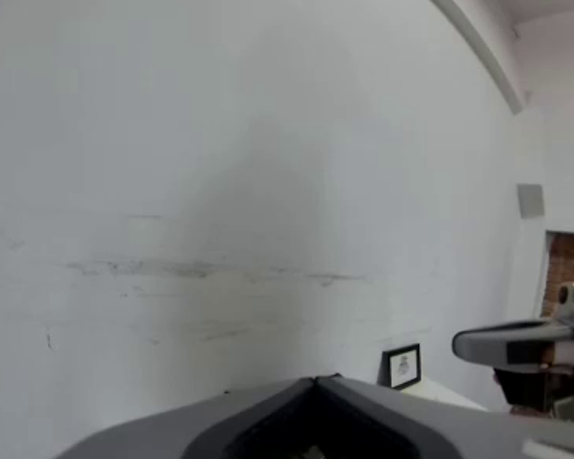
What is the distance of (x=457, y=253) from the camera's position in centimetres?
63.5

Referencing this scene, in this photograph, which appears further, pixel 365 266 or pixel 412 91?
pixel 412 91

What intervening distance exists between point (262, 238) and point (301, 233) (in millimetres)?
69

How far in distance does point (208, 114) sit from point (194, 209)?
13.9 cm

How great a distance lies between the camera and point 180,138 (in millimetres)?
310

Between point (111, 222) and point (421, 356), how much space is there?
2.588 ft

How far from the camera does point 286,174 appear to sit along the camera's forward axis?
380 mm

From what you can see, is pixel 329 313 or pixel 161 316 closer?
pixel 161 316

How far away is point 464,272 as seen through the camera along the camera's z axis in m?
0.66

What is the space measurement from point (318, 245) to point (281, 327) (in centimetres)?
15.5

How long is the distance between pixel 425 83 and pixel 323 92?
0.38m

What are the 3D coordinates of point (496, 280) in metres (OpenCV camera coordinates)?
(0.971, 0.202, 0.838)

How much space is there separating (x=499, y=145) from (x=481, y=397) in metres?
1.42

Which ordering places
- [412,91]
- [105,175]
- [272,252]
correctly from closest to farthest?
[105,175], [272,252], [412,91]

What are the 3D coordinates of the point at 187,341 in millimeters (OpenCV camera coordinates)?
(-148, 159, 308)

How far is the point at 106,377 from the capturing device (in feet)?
0.82

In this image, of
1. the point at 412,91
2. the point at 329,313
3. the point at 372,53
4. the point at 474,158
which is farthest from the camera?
the point at 474,158

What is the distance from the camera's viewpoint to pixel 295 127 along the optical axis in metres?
0.39

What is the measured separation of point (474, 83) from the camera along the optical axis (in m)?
0.74

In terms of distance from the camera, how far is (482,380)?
2.932 ft

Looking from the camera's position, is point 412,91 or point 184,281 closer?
point 184,281

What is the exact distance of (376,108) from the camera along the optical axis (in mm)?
470

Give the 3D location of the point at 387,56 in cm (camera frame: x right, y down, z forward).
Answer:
(23.2, -42.7, 49.1)
